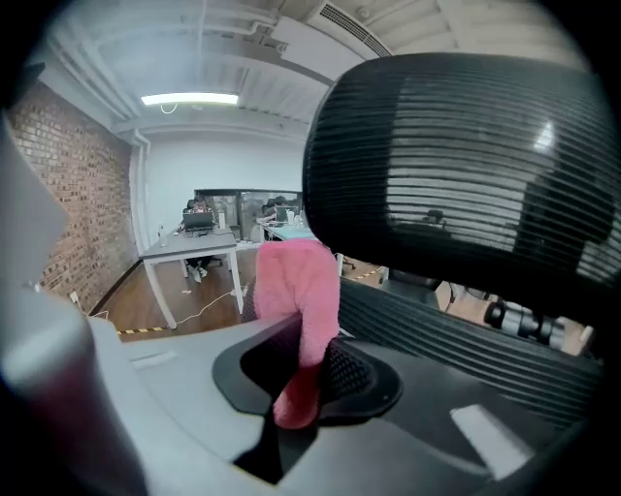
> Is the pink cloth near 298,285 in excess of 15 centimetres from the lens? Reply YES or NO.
NO
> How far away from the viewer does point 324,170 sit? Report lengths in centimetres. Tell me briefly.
Seen from the camera, point 324,170 lies at a depth of 7 centimetres.
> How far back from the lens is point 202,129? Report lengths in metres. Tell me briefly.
The distance between the lens and point 202,129 is 1.75 metres.
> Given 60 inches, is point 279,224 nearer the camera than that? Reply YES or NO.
NO
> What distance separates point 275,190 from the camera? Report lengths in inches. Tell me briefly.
The range from the camera to point 275,190 is 130 inches.
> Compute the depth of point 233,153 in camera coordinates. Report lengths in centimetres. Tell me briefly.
The estimated depth of point 233,153 from the camera is 255 centimetres.
